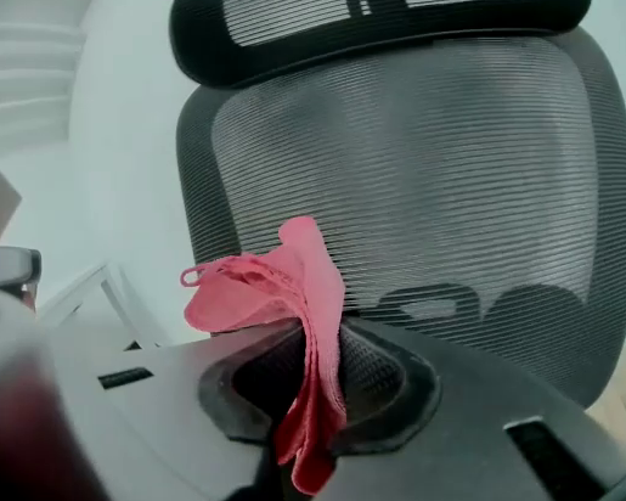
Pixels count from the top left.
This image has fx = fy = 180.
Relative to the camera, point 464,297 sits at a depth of 106 mm.
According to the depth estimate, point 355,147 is 123 mm from the camera.
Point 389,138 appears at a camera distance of 112 mm.
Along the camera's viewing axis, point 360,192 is 130 mm out.
